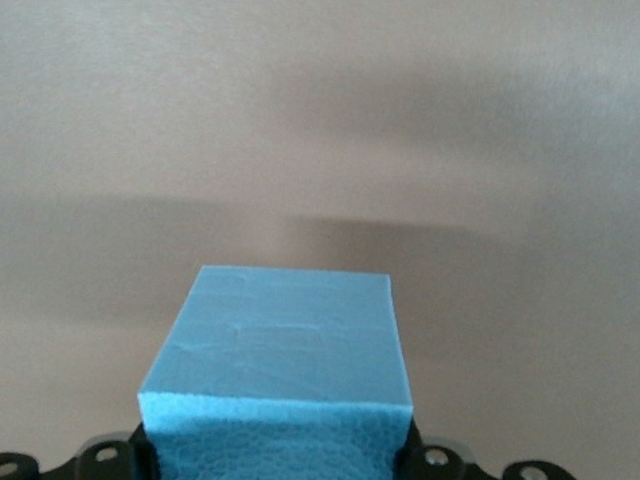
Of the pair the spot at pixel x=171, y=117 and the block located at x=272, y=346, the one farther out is the spot at pixel x=171, y=117.
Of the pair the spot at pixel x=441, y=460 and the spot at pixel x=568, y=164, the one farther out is the spot at pixel x=568, y=164.
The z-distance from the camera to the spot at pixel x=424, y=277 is 0.27 meters.
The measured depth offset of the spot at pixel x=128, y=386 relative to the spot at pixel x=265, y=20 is 0.05 meters.
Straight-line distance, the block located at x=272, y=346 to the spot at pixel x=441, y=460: 0.05 meters.
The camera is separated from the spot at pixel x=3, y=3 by 0.22 meters.
